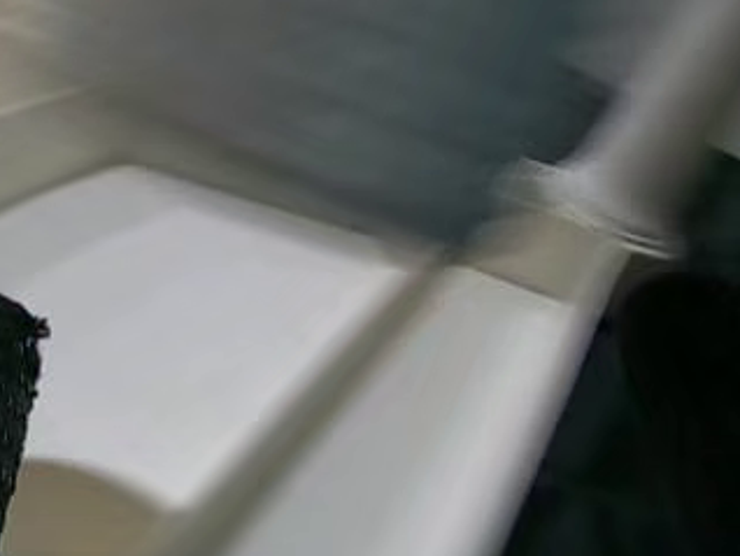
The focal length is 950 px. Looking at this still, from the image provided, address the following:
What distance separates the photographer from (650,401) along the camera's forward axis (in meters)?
0.10

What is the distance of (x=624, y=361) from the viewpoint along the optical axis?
105mm

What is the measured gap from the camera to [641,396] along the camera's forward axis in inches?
4.00

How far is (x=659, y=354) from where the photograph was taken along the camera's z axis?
0.10m

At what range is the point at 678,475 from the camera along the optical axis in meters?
0.09

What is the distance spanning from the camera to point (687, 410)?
0.300 feet

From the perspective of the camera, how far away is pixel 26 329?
9.5 cm
